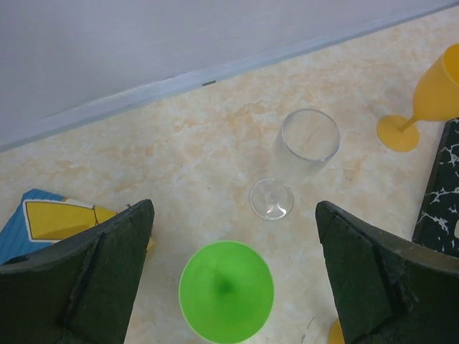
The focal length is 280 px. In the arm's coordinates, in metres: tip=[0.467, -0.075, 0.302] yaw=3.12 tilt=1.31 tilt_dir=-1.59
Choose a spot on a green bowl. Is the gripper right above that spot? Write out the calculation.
Green bowl: pixel (226, 286)
Spot straight below the gripper: (235, 247)
Offset right in the picture ≈ -0.008 m
Offset up in the picture ≈ -0.031 m
Picture right, in the arm's axes = (cos(yaw), sin(yaw)) = (cos(3.12), sin(3.12)) = (-1.000, 0.022)
Picture up, in the arm's axes = (-sin(yaw), cos(yaw)) = (-0.022, -1.000)
Move = offset right × picture right + offset up × picture up = -0.008 × (-1.000, 0.022) + (-0.031) × (-0.022, -1.000) = (0.009, 0.031) m
Goal = tip + move = (0.467, -0.075) + (0.009, 0.031) = (0.476, -0.044) m
Length of the move = √(0.009² + 0.031²) = 0.032 m
Lined up (within 0.02 m)? 0.032 ≥ 0.02, so no
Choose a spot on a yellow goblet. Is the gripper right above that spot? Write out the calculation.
Yellow goblet: pixel (435, 97)
Spot straight below the gripper: (235, 247)
Offset right in the picture ≈ 0.268 m
Offset up in the picture ≈ 0.205 m
Picture right, in the arm's axes = (cos(yaw), sin(yaw)) = (cos(3.12), sin(3.12)) = (-1.000, 0.022)
Picture up, in the arm's axes = (-sin(yaw), cos(yaw)) = (-0.022, -1.000)
Move = offset right × picture right + offset up × picture up = 0.268 × (-1.000, 0.022) + 0.205 × (-0.022, -1.000) = (-0.273, -0.199) m
Goal = tip + move = (0.467, -0.075) + (-0.273, -0.199) = (0.194, -0.274) m
Length of the move = √((-0.273)² + (-0.199)²) = 0.338 m
Lined up (within 0.02 m)? 0.338 ≥ 0.02, so no
